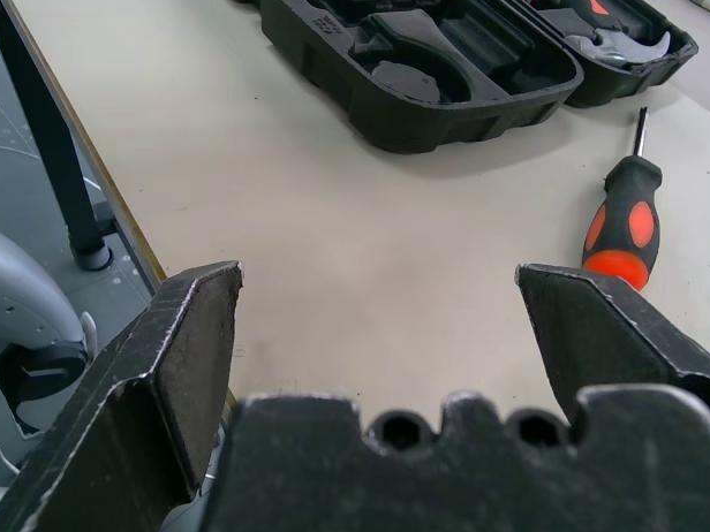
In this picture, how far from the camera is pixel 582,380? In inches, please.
Roughly 3.1 inches from the viewpoint.
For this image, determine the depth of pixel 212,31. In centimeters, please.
It's about 21.8 centimeters away.
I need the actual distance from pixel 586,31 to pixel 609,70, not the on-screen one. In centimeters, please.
Straight line: 5.3 centimeters.
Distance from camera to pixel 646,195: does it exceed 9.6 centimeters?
Yep
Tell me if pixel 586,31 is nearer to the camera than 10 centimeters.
Nope
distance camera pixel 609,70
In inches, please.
About 10.0 inches.
